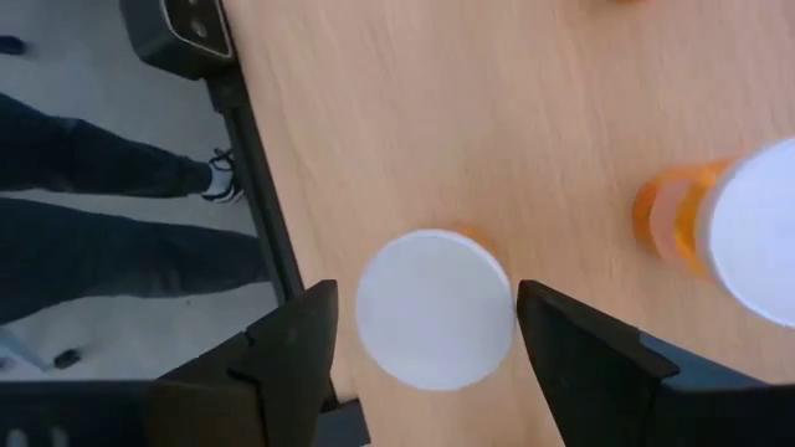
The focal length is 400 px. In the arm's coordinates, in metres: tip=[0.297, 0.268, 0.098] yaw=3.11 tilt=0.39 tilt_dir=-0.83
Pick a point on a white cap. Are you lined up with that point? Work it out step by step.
White cap: at (435, 297)
Where the gripper would land: (433, 295)
Gap right in the picture ≈ 0.003 m
Gap up in the picture ≈ 0.002 m
Picture right, in the arm's axes = (cos(yaw), sin(yaw)) = (cos(3.11), sin(3.11)) = (-1.000, 0.032)
Picture up, in the arm's axes = (-sin(yaw), cos(yaw)) = (-0.032, -1.000)
Move = gap right · picture right + gap up · picture up = 0.003 · (-1.000, 0.032) + 0.002 · (-0.032, -1.000) = (-0.003, -0.002) m
Target = tip + move = (0.297, 0.268) + (-0.003, -0.002) = (0.294, 0.266) m
Distance to move = √((-0.003)² + (-0.002)²) = 0.004 m
Lined up (within 0.02 m)? 0.004 < 0.02, so yes
